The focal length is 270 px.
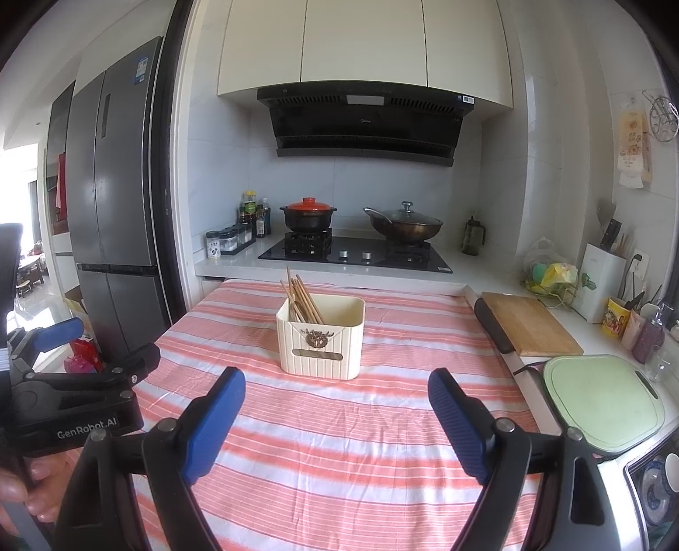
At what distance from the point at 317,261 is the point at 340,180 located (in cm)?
56.4

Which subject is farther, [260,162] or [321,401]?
[260,162]

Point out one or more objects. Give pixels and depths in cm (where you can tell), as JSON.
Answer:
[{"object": "wooden cutting board", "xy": [528, 325], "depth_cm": 55.9}, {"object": "pale green cutting board", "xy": [602, 403]}]

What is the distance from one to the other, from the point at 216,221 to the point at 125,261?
0.48 metres

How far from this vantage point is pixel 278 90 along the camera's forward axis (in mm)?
886

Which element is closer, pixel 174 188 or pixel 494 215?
pixel 174 188

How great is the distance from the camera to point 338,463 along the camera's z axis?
320 millimetres

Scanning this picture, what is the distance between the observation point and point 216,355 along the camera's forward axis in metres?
0.54

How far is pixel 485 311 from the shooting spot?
677 mm

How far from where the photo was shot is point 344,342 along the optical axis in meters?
0.47

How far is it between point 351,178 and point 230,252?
715 millimetres

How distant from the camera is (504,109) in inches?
33.05

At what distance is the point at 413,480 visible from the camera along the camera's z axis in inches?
11.34

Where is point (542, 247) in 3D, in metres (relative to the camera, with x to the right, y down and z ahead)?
(0.773, -0.123, 0.810)

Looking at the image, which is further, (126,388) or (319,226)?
(319,226)

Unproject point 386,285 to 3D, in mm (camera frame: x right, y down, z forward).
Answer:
(158, 34, 896)

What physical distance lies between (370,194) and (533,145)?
0.85m

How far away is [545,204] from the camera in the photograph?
0.79 metres
